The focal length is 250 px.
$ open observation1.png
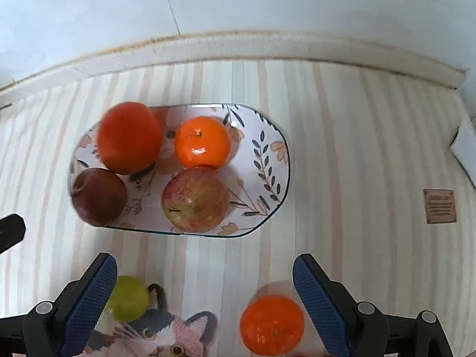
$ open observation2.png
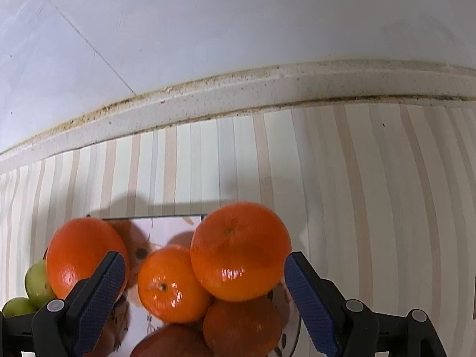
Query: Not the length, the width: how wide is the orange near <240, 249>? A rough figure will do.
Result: 6 cm.
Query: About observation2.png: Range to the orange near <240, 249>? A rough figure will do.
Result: 13 cm.
